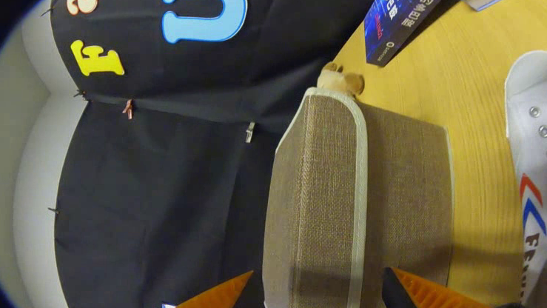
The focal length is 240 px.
How far is point <505, 125> located from point <192, 91>, in m?
=> roughly 1.207 metres
Checking: how far is point <505, 125> from my camera right now, in m?
=> roughly 0.152 metres
Depth reading at point <502, 246>, in m?
=> roughly 0.127 metres
Where along the depth axis is point <192, 91>, counting from the camera, in m?
=> roughly 1.134 metres
Say the depth of point <353, 64>. (Unit: m)
=> roughly 0.593 metres
